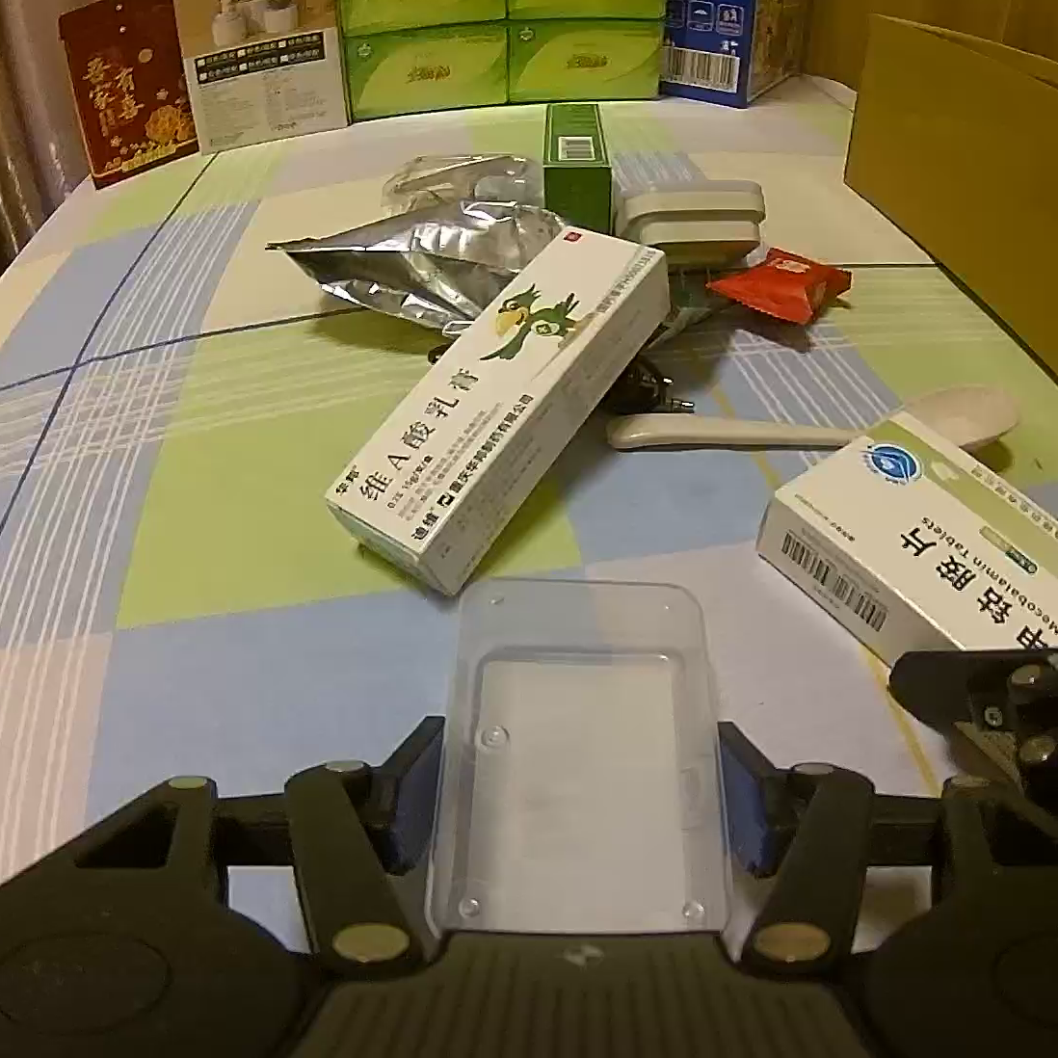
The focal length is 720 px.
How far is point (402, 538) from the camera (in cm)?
17.7
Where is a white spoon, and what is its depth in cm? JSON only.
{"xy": [774, 434], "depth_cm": 23.7}
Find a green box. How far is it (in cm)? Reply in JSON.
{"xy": [578, 162], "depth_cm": 27.8}
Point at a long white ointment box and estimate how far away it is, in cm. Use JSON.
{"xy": [499, 412], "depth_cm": 19.0}
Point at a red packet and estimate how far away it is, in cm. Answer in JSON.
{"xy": [779, 282], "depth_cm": 28.1}
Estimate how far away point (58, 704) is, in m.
0.168
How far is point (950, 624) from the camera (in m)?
0.160
